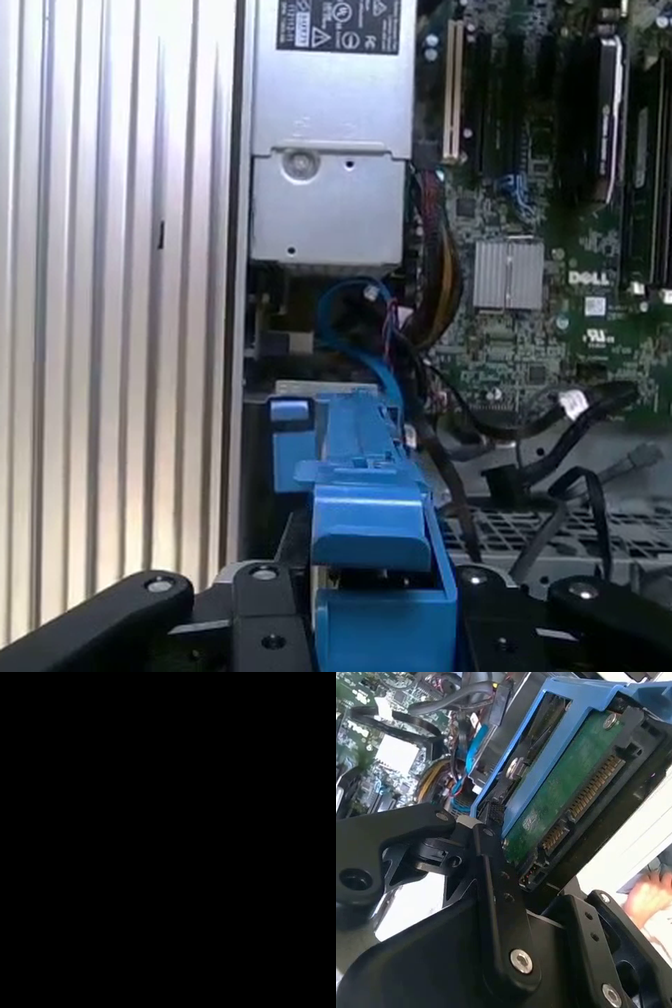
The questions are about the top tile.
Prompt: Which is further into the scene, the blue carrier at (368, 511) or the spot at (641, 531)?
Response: the spot at (641, 531)

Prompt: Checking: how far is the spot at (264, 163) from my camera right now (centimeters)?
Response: 25.4 cm

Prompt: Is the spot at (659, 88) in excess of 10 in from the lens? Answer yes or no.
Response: yes

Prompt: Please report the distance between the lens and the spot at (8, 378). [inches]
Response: 16.4 in

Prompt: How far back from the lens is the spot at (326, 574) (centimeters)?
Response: 11.4 cm

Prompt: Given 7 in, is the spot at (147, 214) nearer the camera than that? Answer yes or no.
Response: no

